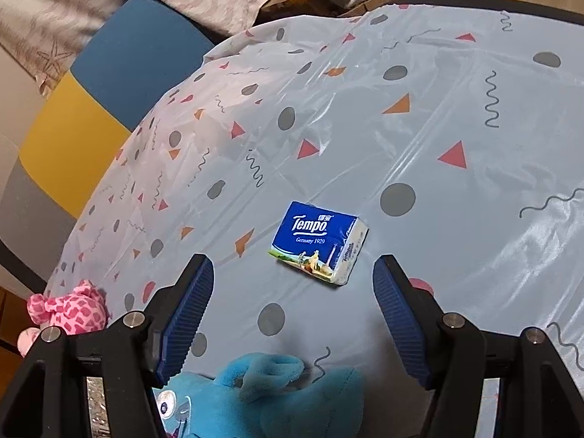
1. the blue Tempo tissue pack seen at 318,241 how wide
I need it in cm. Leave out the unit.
5.2
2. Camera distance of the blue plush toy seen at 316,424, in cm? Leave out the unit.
13.3
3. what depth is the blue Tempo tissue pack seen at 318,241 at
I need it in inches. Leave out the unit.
9.2
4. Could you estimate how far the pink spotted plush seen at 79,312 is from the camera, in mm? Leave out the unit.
353
